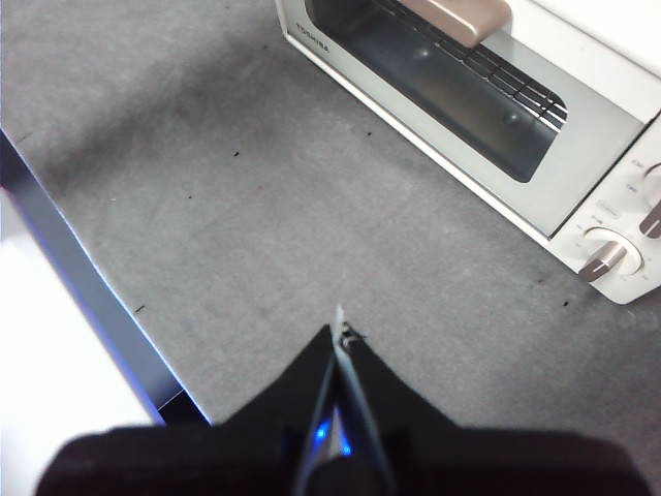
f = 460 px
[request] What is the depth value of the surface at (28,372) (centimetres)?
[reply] The surface at (28,372) sits about 37.2 cm away.
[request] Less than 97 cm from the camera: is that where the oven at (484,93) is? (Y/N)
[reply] Y.
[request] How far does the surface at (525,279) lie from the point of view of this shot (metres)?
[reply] Looks like 0.362 m.
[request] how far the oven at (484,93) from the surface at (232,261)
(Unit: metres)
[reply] They're about 0.257 m apart.
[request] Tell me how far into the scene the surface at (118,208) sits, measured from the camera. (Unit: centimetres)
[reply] I'd say 41.5 cm.
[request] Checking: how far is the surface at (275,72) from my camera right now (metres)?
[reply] Looks like 0.458 m.
